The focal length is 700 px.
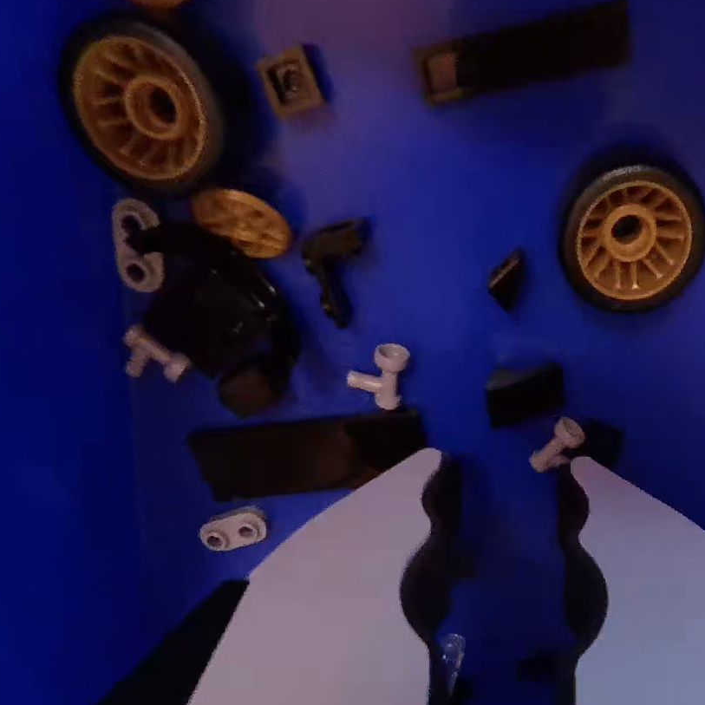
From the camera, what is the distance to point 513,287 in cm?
12.5

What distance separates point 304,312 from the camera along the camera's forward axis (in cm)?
14.2

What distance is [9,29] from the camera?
4.50 inches

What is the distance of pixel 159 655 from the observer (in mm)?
83

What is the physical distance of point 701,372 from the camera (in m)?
0.127

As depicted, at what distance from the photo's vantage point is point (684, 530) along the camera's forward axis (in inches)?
3.64

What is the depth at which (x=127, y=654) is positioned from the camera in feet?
0.564

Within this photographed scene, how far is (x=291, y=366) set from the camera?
5.31 inches
